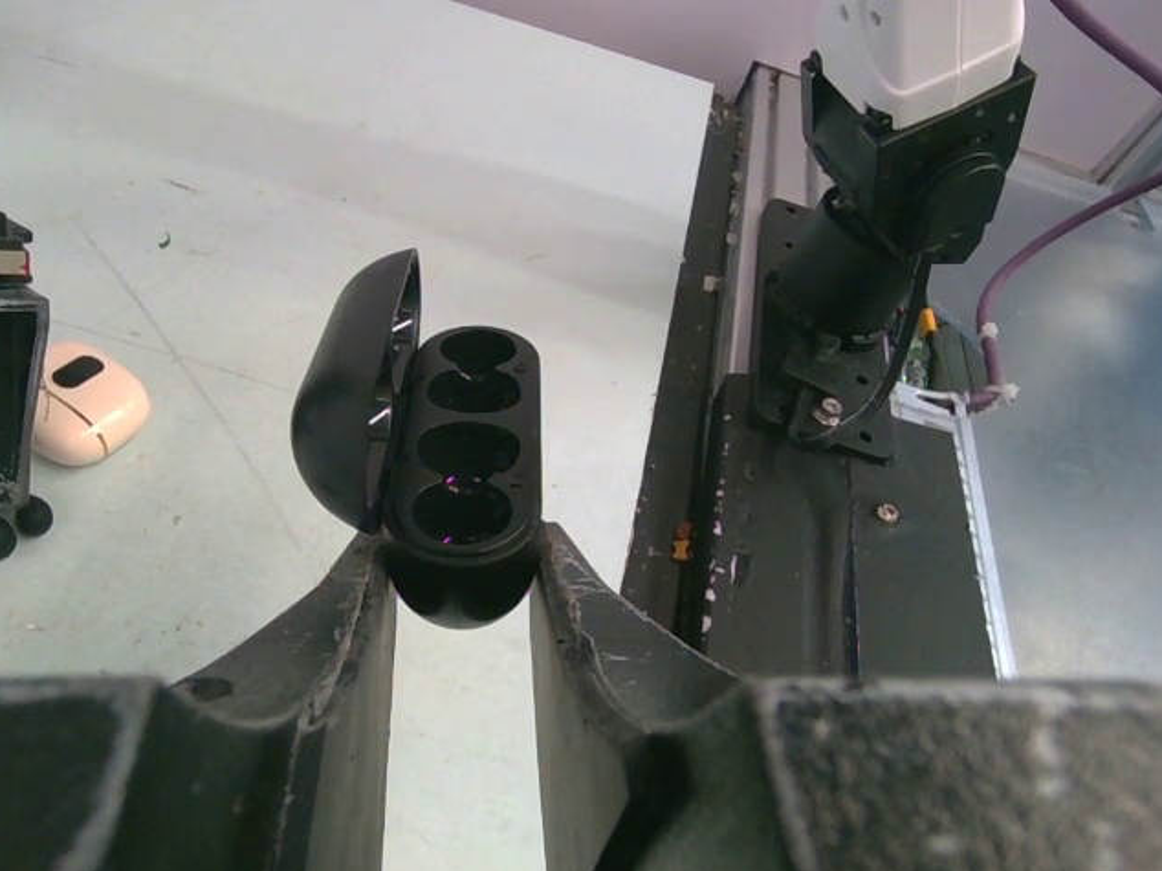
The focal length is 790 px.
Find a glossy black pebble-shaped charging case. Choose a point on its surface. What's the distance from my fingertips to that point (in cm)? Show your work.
Where the fingertips would meet: at (470, 535), depth ≈ 14.9 cm
Glossy black pebble-shaped charging case: at (416, 429), depth ≈ 12.4 cm
Forward = object depth - fingertip depth = 12.4 - 14.9 = -2.5 cm
Right of the fingertips ≈ -0.8 cm
Down from the fingertips ≈ -2.0 cm
Total distance = √(forward² + right² + down²) = √((-2.5)² + (-0.8)² + (-2.0)²) = 3.3 cm
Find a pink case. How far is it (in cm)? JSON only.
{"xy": [92, 404], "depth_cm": 29.0}
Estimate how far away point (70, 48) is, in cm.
47.7
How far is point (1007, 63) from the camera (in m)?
0.28
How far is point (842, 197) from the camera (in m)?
0.38
